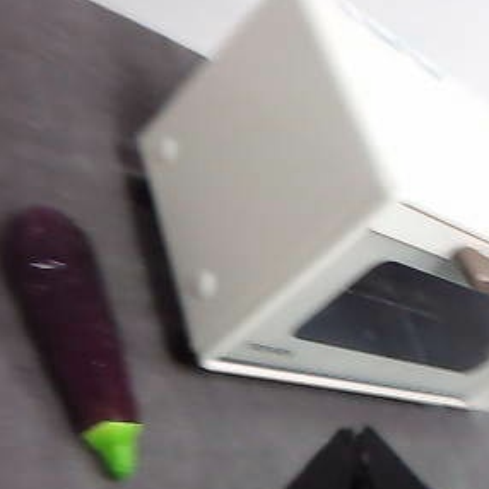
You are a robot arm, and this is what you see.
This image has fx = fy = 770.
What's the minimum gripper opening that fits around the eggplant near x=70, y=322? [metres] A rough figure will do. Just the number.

0.04

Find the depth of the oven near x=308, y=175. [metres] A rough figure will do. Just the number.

0.44

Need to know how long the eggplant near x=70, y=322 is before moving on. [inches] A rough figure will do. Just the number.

6

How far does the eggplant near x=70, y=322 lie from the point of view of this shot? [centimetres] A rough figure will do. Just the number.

42

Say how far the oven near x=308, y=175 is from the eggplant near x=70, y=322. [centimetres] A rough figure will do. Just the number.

15

